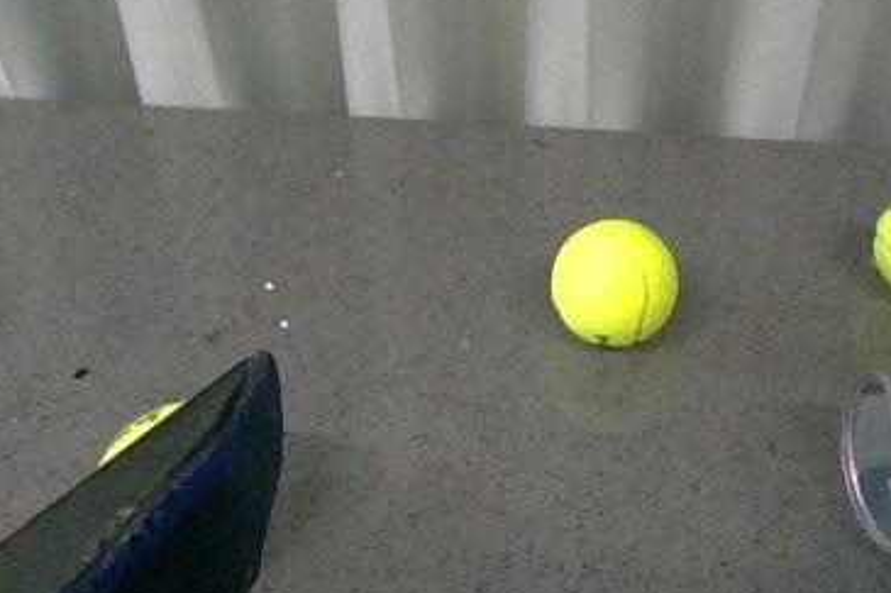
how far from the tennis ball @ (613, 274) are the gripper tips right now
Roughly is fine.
397 millimeters

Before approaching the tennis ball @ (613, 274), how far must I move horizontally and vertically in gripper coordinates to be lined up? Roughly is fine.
right 8 millimeters / down 216 millimeters

